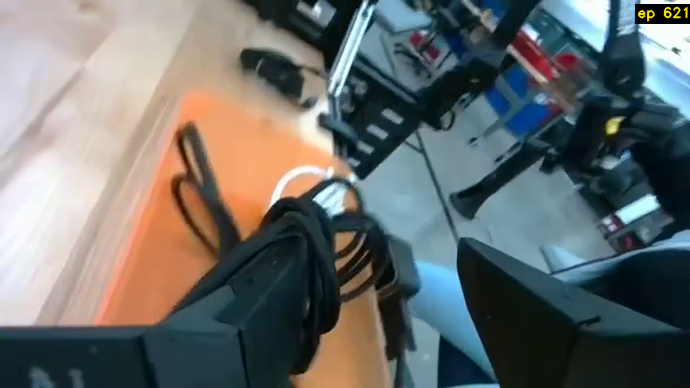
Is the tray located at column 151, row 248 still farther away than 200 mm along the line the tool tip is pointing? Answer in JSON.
{"estimate": false}
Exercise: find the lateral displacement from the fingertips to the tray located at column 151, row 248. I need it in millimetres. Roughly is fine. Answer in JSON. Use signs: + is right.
{"right_mm": -126}
